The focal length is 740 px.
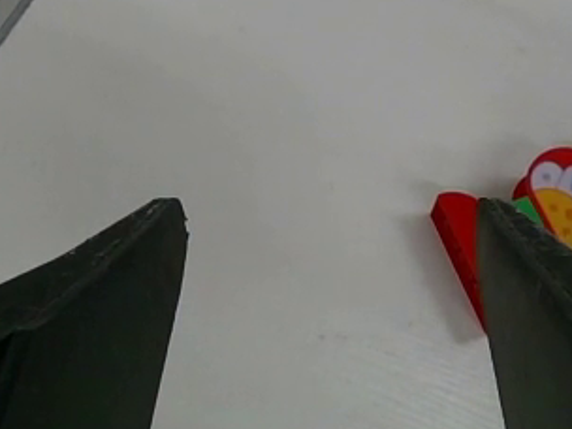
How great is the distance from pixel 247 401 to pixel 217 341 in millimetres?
28

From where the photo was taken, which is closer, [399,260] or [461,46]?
[399,260]

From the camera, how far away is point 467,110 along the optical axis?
0.379 metres

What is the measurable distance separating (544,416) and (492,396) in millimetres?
246

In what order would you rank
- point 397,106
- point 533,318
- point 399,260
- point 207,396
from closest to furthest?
point 533,318 < point 207,396 < point 399,260 < point 397,106

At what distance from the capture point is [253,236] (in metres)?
0.346

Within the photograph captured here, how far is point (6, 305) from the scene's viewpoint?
0.096 m

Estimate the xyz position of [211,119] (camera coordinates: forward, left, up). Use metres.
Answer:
(0.365, 0.036, 0.047)

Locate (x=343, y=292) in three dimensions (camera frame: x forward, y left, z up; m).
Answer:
(0.341, -0.027, -0.035)

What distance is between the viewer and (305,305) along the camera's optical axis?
1.108ft

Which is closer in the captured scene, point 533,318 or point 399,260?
point 533,318

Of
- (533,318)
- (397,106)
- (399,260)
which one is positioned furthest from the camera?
(397,106)

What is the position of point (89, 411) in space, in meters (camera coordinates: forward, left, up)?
(0.105, 0.026, -0.026)

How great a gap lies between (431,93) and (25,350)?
1.060 feet

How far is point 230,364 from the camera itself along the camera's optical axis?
32.7 cm

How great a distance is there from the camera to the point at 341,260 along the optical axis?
346 millimetres

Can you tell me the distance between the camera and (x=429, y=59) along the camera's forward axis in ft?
1.273

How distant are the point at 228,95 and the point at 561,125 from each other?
0.177 metres

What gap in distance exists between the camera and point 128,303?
12.1 cm

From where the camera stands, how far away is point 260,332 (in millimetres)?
332

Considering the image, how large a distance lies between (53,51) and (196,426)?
0.632 feet

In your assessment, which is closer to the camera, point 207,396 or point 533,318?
point 533,318

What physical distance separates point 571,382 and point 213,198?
27.6 cm
